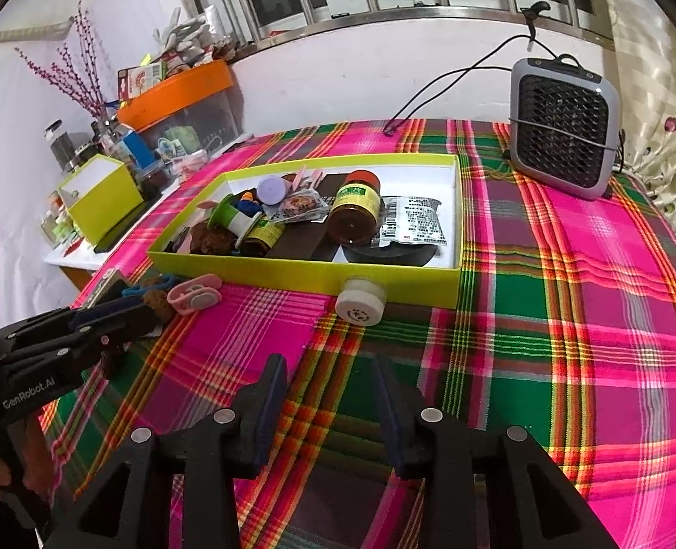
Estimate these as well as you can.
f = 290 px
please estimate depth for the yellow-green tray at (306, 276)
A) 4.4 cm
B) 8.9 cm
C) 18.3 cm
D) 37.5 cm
C
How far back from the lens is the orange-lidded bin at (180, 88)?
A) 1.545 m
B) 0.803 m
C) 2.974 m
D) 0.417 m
D
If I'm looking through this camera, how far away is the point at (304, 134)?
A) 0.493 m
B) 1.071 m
A
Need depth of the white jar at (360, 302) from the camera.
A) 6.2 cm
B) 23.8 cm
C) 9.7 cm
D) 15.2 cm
D
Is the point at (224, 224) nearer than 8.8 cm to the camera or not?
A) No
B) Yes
A
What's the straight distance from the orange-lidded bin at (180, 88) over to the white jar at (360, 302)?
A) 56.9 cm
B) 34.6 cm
A
